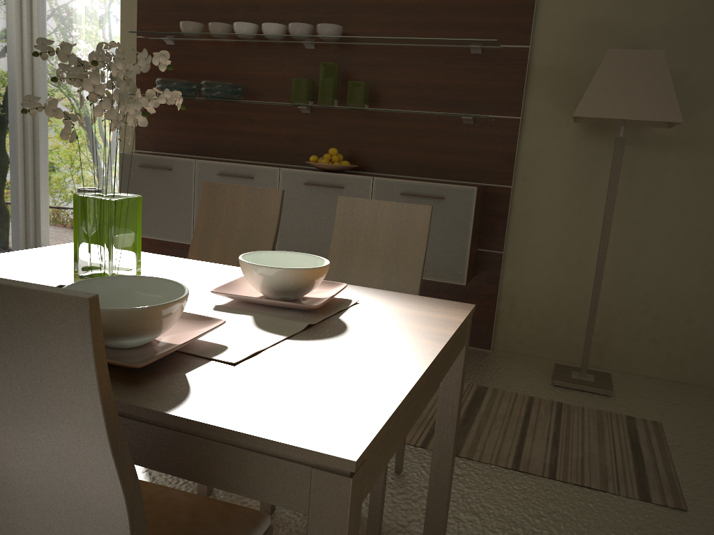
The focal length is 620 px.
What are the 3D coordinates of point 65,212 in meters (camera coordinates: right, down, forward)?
(-2.42, -0.45, 5.13)

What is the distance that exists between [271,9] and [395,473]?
10.2 feet

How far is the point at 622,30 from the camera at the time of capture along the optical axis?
344 cm

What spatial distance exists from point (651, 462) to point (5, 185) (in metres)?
4.95

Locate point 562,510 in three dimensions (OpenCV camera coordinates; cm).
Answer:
(72, 86, 218)

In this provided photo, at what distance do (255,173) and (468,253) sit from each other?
1437 mm

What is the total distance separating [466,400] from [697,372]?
1506mm

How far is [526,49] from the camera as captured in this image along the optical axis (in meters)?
3.59

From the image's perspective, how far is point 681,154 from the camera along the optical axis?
344cm

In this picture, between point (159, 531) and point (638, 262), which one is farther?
point (638, 262)

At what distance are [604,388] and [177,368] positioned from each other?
283 centimetres

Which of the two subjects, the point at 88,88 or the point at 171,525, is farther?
the point at 88,88

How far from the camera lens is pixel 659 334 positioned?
11.9ft

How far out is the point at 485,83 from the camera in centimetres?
369

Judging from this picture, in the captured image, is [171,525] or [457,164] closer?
[171,525]

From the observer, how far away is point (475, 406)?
303cm

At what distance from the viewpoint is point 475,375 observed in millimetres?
3475

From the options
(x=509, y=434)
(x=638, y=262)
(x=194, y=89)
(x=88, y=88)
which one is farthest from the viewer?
(x=194, y=89)

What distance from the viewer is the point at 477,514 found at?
2118 millimetres

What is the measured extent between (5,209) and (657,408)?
4.92m

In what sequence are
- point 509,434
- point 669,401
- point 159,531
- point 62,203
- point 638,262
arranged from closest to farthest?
point 159,531 → point 509,434 → point 669,401 → point 638,262 → point 62,203

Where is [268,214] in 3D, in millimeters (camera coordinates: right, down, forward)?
(-341, -202, 2375)

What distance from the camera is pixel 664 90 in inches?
117
